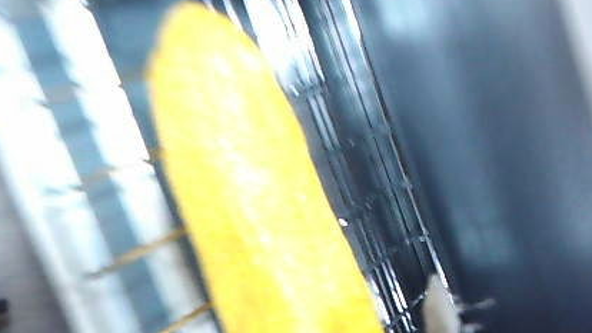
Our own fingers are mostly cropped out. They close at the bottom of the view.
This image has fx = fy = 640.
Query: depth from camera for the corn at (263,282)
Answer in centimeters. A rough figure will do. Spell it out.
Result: seventeen centimetres
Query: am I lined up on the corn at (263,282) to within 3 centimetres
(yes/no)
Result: yes
